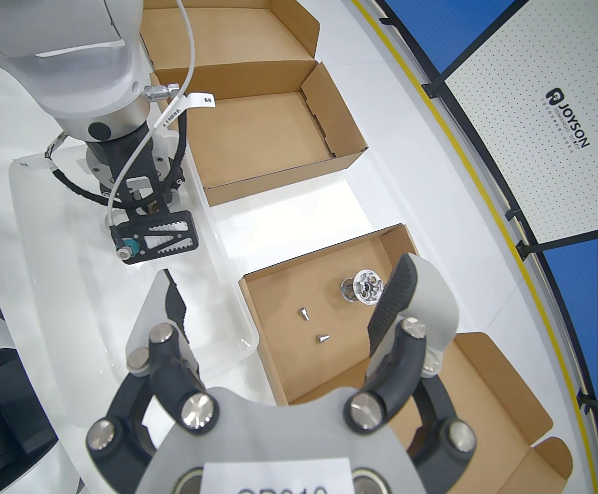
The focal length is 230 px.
Which has the larger depth value, the spot at pixel <385, 474> or the spot at pixel <347, 20>?
spot at pixel <347, 20>
the depth at the dotted board at <527, 153> in centimeters?
141.3
nearer the camera? the spot at pixel <334, 354> or the spot at pixel <531, 250>
spot at pixel <334, 354>
Say which is nearer to the lens: the spot at pixel <370, 49> or the spot at pixel <348, 132>.
spot at pixel <348, 132>
Compute the depth of the spot at pixel <228, 324> in camera coordinates. (in centimeters)
34.1
